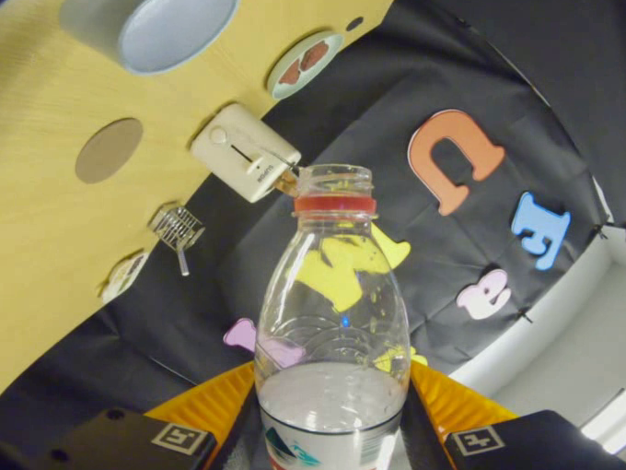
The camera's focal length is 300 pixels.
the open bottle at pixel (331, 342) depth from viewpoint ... 3.7 in
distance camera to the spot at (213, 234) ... 33.9 in
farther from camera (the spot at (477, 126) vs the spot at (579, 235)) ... The spot at (579, 235)
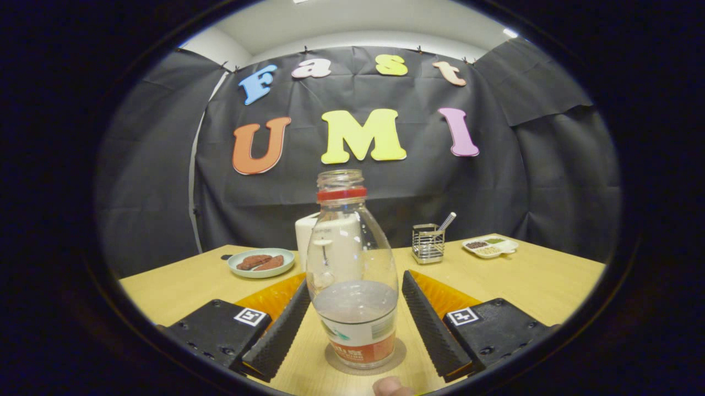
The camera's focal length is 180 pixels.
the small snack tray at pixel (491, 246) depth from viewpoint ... 17.4 in
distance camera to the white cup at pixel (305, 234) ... 12.4 in
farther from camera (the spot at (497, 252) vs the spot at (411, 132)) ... The spot at (411, 132)
